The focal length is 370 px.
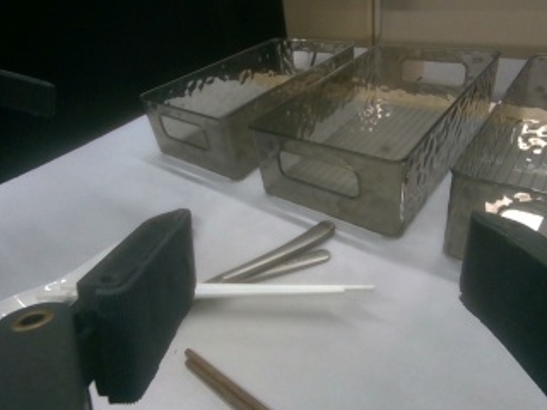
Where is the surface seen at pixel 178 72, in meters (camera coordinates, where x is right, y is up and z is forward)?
(-0.216, 0.304, 0.864)

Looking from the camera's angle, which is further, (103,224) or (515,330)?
(103,224)

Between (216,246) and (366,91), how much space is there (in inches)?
11.85

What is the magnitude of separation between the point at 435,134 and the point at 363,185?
73mm

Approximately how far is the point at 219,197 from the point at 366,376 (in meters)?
0.238

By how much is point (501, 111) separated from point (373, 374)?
0.832 feet

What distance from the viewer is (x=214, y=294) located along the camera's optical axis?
27.6 centimetres

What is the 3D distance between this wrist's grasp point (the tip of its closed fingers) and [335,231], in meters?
0.215

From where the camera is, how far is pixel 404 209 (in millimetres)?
288

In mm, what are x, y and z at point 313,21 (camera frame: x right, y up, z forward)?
(97, 440, 884)

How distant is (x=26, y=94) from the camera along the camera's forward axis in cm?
28.6

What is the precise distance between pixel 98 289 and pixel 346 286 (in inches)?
8.78

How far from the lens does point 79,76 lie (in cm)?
70.3

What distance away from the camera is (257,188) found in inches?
15.62

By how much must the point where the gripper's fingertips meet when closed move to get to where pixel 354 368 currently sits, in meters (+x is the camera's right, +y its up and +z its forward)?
(0.035, -0.094, 0.113)

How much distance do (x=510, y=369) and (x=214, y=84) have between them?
1.564 feet

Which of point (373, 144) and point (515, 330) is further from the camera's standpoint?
point (373, 144)

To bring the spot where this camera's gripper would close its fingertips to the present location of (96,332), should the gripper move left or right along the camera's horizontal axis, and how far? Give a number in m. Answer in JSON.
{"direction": "left", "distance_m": 0.046}

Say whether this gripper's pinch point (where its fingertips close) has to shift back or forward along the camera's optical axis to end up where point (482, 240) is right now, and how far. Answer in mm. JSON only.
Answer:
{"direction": "back", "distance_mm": 32}

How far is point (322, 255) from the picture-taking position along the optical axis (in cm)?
30.0

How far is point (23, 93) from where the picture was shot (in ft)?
0.933

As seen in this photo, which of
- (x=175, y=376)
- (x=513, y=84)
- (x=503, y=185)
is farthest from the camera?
(x=513, y=84)

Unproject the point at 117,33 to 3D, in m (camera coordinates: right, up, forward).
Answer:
(-0.301, 0.332, 0.731)

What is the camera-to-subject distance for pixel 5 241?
39.5 cm

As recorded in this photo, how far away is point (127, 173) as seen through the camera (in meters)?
0.468

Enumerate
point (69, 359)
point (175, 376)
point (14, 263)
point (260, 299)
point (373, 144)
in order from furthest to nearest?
1. point (373, 144)
2. point (14, 263)
3. point (260, 299)
4. point (175, 376)
5. point (69, 359)

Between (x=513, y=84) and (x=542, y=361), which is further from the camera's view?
(x=513, y=84)
